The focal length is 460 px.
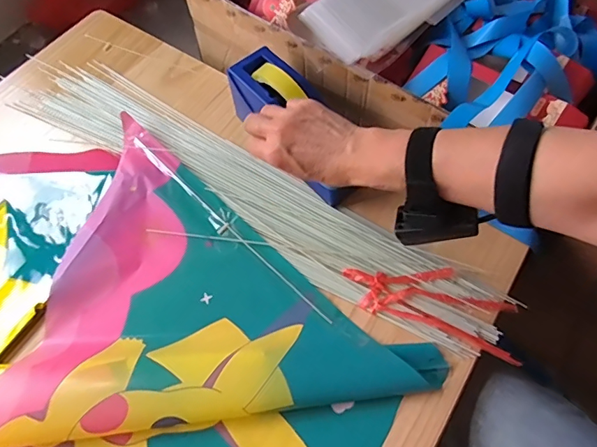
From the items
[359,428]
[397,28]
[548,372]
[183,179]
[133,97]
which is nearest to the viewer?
[359,428]

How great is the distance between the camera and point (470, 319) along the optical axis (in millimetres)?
497

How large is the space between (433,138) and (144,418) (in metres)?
0.378

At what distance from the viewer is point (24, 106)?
68.0 centimetres

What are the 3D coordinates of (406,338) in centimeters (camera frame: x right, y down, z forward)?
(11.6, 12.2, 49.8)

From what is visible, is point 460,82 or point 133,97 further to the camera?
point 133,97

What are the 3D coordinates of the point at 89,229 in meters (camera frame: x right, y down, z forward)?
(-0.249, 0.005, 0.575)

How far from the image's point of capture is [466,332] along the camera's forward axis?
0.492 meters

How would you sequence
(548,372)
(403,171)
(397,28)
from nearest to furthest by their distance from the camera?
(403,171) → (397,28) → (548,372)

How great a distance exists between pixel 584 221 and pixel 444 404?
0.258m

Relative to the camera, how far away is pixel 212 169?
608 mm

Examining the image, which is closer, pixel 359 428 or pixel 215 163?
pixel 359 428

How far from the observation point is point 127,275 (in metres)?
0.562

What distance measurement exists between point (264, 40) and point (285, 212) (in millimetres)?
246

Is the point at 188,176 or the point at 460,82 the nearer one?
the point at 460,82

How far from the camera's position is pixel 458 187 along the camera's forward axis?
33.6cm

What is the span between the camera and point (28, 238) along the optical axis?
58.2 centimetres

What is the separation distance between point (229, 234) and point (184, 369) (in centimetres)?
15.8

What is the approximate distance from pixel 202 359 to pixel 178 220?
174 millimetres

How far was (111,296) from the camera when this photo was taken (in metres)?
0.551

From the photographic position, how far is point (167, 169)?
1.984 ft

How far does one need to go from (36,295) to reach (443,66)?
0.547 m

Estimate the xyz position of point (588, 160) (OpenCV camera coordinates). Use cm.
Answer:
(18.2, -4.0, 27.3)
